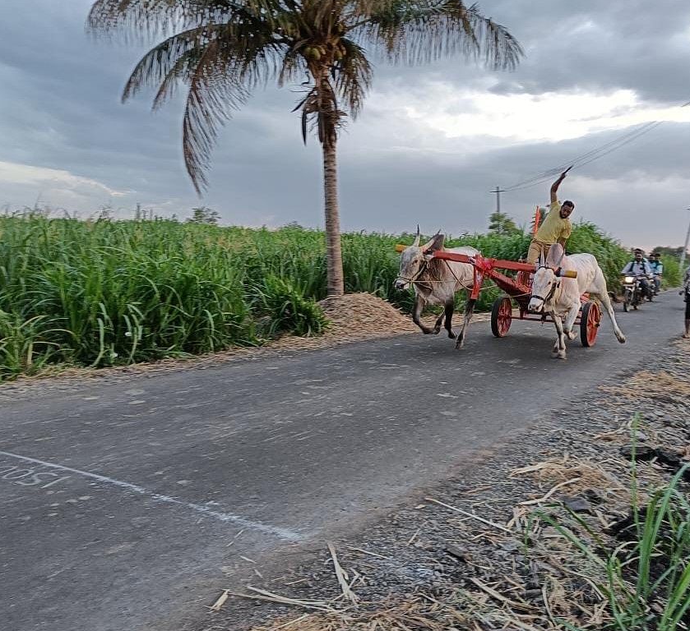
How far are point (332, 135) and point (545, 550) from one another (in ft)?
31.3

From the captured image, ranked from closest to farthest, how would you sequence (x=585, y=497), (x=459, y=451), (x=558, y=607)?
1. (x=558, y=607)
2. (x=585, y=497)
3. (x=459, y=451)

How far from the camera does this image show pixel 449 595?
298cm

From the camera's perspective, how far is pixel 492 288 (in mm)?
17013

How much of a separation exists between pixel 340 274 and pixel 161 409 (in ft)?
22.5

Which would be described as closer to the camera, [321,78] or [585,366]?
[585,366]

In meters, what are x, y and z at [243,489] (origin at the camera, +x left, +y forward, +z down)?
(0.63, 4.15, 1.07)

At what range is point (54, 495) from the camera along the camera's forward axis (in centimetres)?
397

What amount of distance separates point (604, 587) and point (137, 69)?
459 inches

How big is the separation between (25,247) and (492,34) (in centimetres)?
888

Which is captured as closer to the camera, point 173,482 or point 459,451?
point 173,482

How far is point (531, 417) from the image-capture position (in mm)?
6035

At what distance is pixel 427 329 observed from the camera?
32.6 ft

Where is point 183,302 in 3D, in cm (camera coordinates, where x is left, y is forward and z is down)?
(218, 914, -17)

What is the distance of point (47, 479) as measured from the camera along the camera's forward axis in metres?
4.22

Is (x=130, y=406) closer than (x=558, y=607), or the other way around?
(x=558, y=607)

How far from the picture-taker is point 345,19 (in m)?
11.5

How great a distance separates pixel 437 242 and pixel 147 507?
20.9ft

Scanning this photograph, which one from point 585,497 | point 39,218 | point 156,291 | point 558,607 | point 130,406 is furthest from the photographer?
point 39,218

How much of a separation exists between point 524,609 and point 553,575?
35 centimetres

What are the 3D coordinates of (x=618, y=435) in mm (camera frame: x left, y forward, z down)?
(-2194, 5442, 961)

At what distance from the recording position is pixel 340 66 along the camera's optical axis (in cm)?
1212

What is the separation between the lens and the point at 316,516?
3.79 metres
